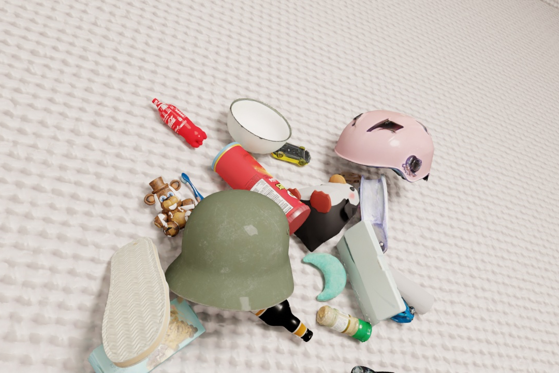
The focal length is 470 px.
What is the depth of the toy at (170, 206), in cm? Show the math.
Opposite edges: (149, 182), (184, 226)
True size parallel to the image plane ≈ 10.6 cm
Apparent size = sqrt((184 - 149)^2 + (226 - 182)^2) = 56 px
Distance from the camera = focal length * true size / apparent size = 470 * 10.6 / 56 = 89.0 cm
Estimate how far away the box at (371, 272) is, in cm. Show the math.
Opposite edges: (350, 227), (387, 319)
True size parallel to the image plane ≈ 20.5 cm
Apparent size = sqrt((387 - 350)^2 + (319 - 227)^2) = 99 px
Distance from the camera = focal length * true size / apparent size = 470 * 20.5 / 99 = 97.3 cm
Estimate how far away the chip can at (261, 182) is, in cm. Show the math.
Opposite edges: (219, 152), (301, 226)
True size parallel to the image plane ≈ 22.8 cm
Apparent size = sqrt((301 - 219)^2 + (226 - 152)^2) = 110 px
Distance from the camera = focal length * true size / apparent size = 470 * 22.8 / 110 = 97.4 cm
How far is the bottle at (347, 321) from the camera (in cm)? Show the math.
Opposite edges: (317, 312), (371, 334)
True size parallel to the image plane ≈ 11.8 cm
Apparent size = sqrt((371 - 317)^2 + (334 - 312)^2) = 58 px
Distance from the camera = focal length * true size / apparent size = 470 * 11.8 / 58 = 95.6 cm
